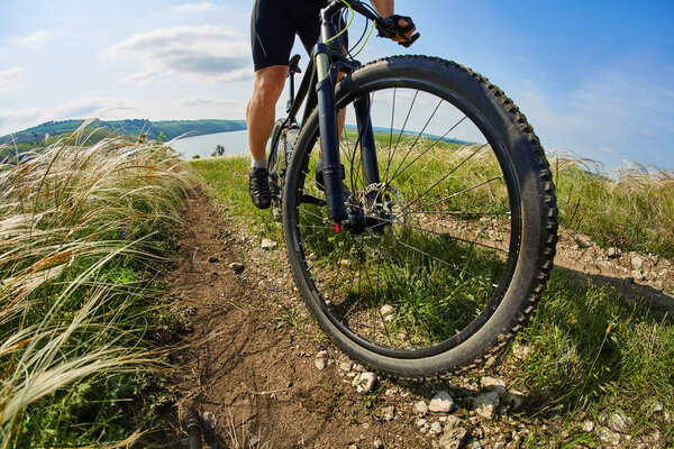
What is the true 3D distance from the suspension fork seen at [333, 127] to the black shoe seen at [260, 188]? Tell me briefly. Somewhere around 71 cm.
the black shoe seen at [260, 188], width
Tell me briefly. 8 cm or so.
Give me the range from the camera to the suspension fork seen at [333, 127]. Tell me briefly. About 105 cm.
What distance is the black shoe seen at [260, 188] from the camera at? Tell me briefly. About 168 cm.
